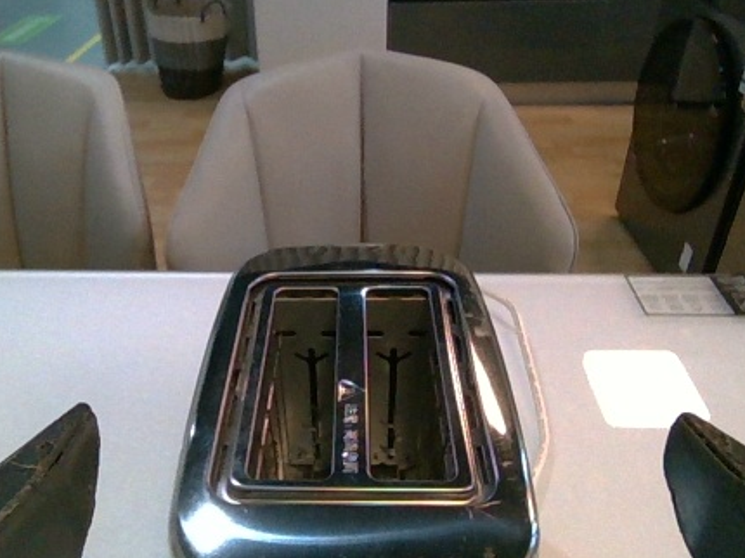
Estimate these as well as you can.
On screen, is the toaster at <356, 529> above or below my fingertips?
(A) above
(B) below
B
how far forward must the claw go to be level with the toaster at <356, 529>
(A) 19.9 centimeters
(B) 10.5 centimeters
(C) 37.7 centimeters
B
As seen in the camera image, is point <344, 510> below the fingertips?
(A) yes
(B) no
A
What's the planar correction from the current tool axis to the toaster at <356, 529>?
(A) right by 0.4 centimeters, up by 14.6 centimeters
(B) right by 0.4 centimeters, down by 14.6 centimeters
B
